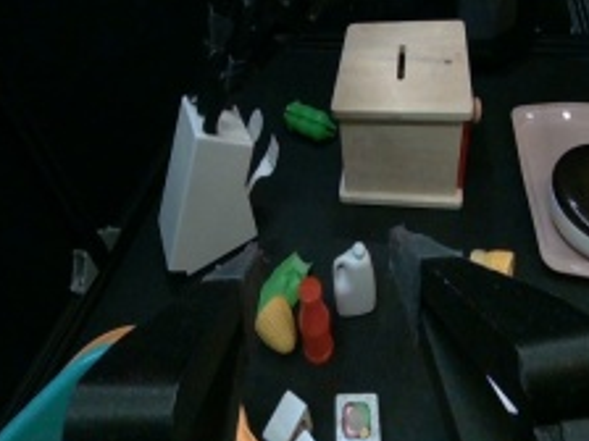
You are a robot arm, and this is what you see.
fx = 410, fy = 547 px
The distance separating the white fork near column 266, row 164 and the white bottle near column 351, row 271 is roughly 145 millimeters.
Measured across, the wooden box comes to 146 millimeters.
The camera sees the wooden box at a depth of 450 millimeters.
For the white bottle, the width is 39 millimeters.
